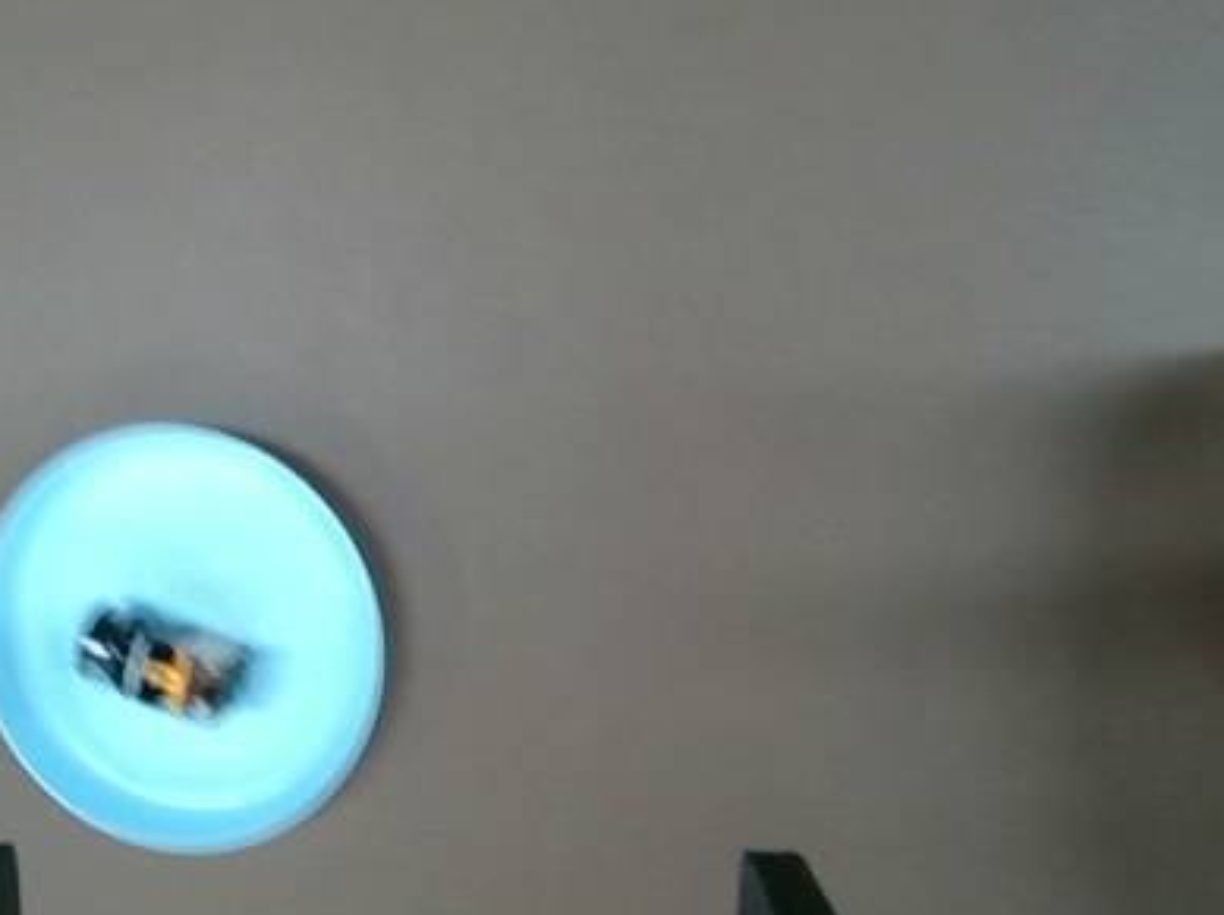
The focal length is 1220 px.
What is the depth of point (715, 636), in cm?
50.5
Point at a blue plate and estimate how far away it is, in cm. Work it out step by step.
Position in the image: (177, 523)
Endpoints: (24, 485), (331, 791)
Size in the image = √((331 - 24)² + (791 - 485)²) = 433 px
Actual size ≈ 18.8 cm
Distance = focal length · actual size / size in the image = 1220 · 18.8 / 433 = 53.0 cm
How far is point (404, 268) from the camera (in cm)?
51.3
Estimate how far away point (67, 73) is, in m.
0.529
